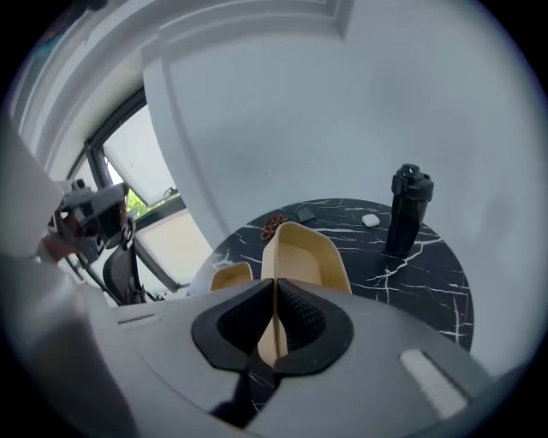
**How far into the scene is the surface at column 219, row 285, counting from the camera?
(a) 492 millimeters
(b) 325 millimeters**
b

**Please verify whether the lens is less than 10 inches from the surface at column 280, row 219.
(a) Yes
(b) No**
b

